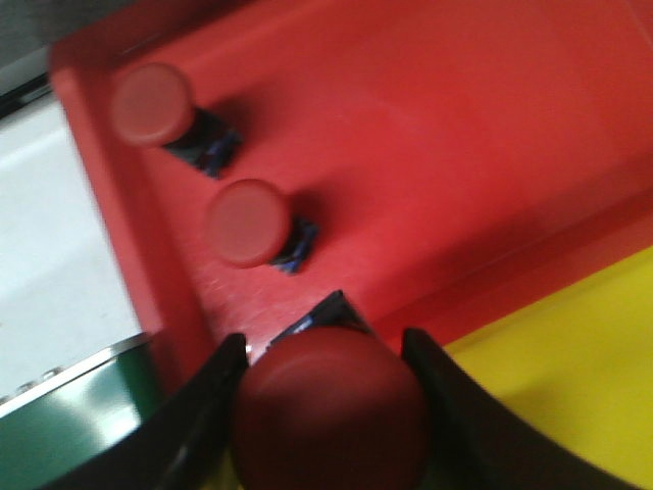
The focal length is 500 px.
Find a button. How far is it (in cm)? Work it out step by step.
Position in the image: (153, 109)
Endpoints: (111, 115), (191, 96)
Apparent span = √((191 − 111)² + (115 − 96)²) = 82 px
True span ≈ 3.8 cm
Depth = focal length × true span / apparent span = 500 × 3.8 / 82 = 23.2 cm
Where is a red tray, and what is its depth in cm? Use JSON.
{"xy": [463, 143], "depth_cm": 28.0}
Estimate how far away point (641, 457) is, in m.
0.250
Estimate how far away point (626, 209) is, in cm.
25.2
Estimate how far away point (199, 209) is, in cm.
29.3
